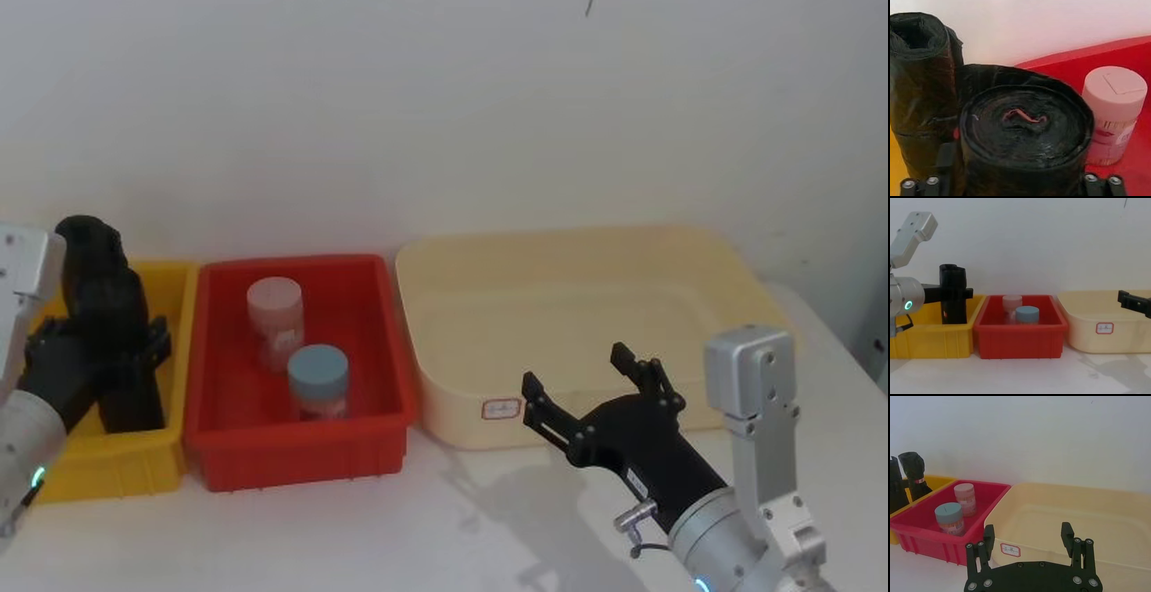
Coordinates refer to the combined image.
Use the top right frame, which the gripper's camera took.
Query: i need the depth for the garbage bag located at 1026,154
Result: About 11.8 cm
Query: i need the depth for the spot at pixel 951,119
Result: About 20.1 cm
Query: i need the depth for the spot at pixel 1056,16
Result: About 33.4 cm
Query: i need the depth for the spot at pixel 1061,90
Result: About 14.7 cm
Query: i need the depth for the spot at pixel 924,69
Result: About 16.7 cm
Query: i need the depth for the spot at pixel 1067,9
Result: About 33.3 cm
